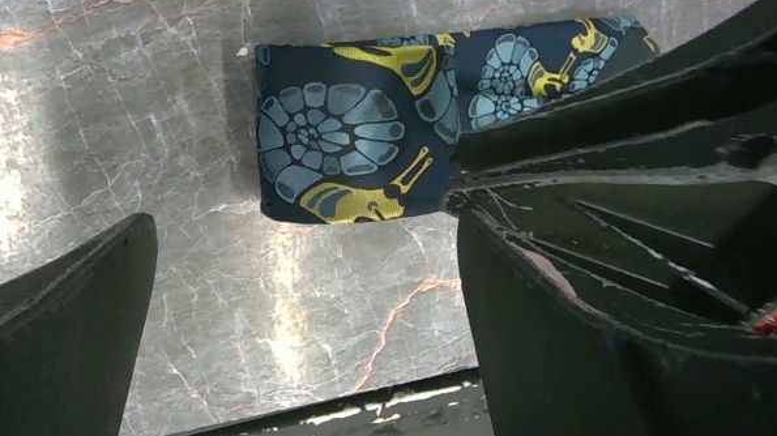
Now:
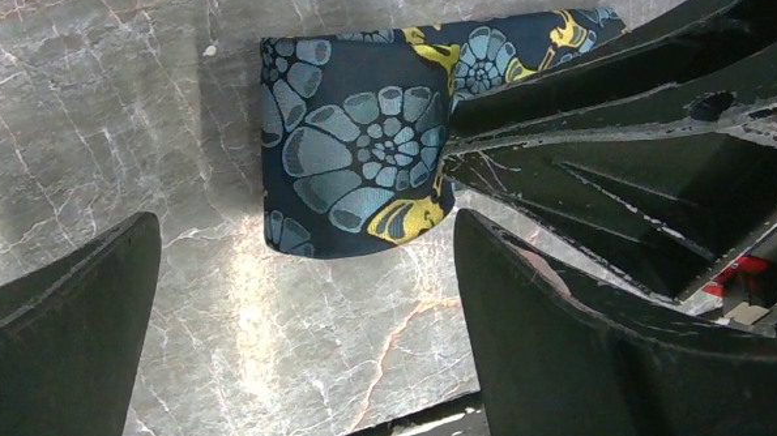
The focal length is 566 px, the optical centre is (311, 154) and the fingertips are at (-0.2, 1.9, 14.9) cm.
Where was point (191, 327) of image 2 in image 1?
[217, 287]
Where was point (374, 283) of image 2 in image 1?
[380, 262]
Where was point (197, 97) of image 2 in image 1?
[230, 91]
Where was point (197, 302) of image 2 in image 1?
[224, 267]
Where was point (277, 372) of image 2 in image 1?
[290, 333]
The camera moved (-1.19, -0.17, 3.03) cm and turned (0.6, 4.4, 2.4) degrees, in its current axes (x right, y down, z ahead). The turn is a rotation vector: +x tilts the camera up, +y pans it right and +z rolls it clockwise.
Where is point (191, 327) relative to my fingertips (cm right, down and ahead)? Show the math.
In image 1: (217, 287)
Lens distortion: small
Corrected for the turn = (217, 287) rotated by (-0.6, -4.4, -2.4) degrees = (177, 300)
Parallax in y = 300 - 327 = -27 px
Pixels from centre = 300 - 154 = 146 px
Depth = (focal length * move down - pixels from centre * move ahead) / parallax = (566 * (-0.17) - 146 * 3.03) / (-27) = (-96.22 - 442.38) / (-27) = -538.6 / (-27) = 19.9 cm
Right of the camera = (x - centre x) * depth / focal length = (191 - 311) * 19.9 / 566 = -4.2 cm
Down from the camera = (y - centre y) * depth / focal length = (327 - 154) * 19.9 / 566 = 6.1 cm
From the fingertips = (right, down, depth) - fingertips = (-4.2, 6.1, 19.9) - (-0.2, 1.9, 14.9) = (-4.0, 4.2, 5.0) cm
Is that point where the fingertips would close? no
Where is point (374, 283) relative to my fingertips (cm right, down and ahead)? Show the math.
In image 1: (380, 262)
Lens distortion: small
Corrected for the turn = (380, 262) rotated by (-0.6, -4.4, -2.4) degrees = (341, 265)
Parallax in x = 341 - 374 = -33 px
Pixels from centre = 341 - 311 = 30 px
Depth = (focal length * move right - pixels from centre * move ahead) / parallax = (566 * (-1.19) - 30 * 3.03) / (-33) = (-673.54 - 90.9) / (-33) = -764.44 / (-33) = 23.2 cm
Right of the camera = (x - centre x) * depth / focal length = (374 - 311) * 23.2 / 566 = 2.6 cm
Down from the camera = (y - centre y) * depth / focal length = (283 - 154) * 23.2 / 566 = 5.3 cm
From the fingertips = (right, down, depth) - fingertips = (2.6, 5.3, 23.2) - (-0.2, 1.9, 14.9) = (2.8, 3.4, 8.3) cm
Is that point where the fingertips would close? no
